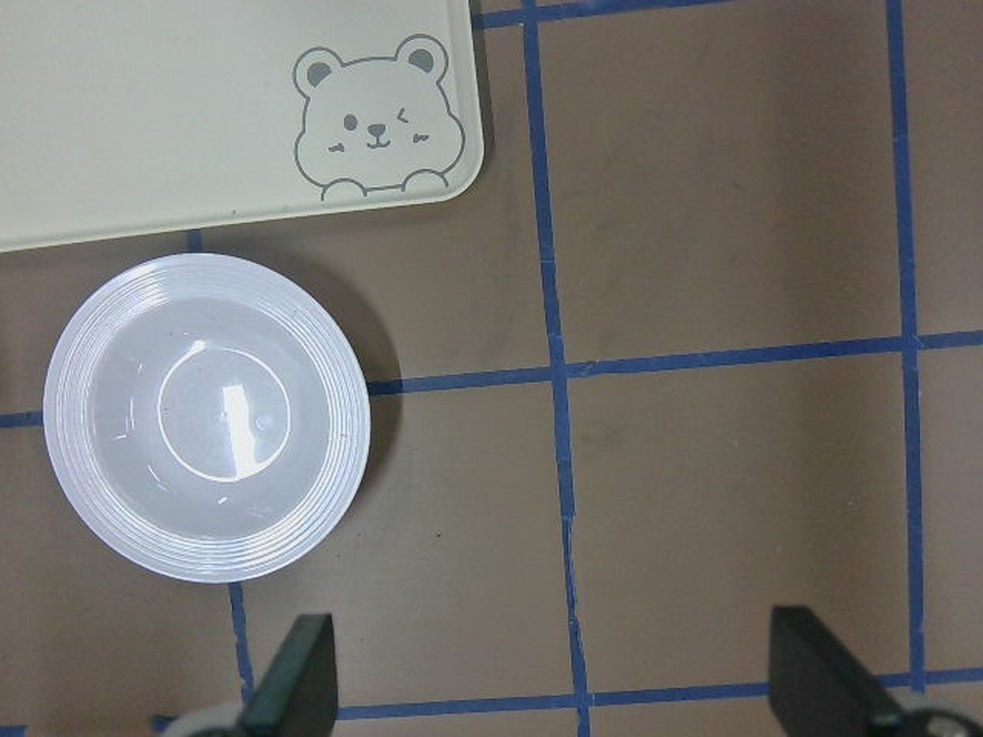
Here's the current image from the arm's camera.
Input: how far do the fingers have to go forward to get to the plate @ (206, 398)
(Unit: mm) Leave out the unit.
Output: 344
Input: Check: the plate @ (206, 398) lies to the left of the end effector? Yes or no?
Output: Yes
